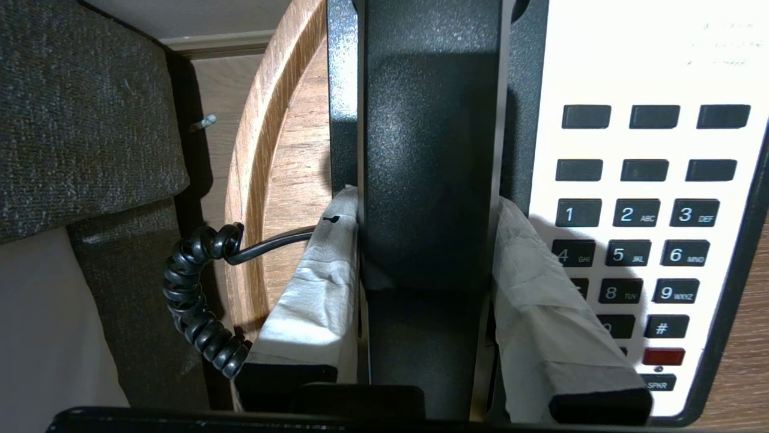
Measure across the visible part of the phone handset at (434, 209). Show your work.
Real size ≈ 3.7 cm
Edge pixels: (364, 209), (489, 209)
Size in pixels = 489 - 364 = 125 px
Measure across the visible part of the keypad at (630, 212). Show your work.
Real size ≈ 1.5 cm
Edge pixels: (615, 212), (658, 213)
Size in pixels = √((658 - 615)² + (213 - 212)²) = 43 px
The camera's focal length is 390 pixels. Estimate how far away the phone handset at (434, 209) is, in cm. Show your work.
Distance = focal length · real size / size in pixels = 390 · 3.7 / 125 = 11.5 cm
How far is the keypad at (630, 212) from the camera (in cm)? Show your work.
Distance = focal length · real size / size in pixels = 390 · 1.5 / 43 = 13.6 cm
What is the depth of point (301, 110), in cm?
18.0
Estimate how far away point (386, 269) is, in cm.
12.3
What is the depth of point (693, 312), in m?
0.148
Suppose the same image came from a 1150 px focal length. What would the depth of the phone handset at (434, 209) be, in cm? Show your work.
Distance = focal length · real size / size in pixels = 1150 · 3.7 / 125 = 34.0 cm
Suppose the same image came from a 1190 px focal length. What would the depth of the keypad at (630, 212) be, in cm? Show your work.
Distance = focal length · real size / size in pixels = 1190 · 1.5 / 43 = 41.5 cm
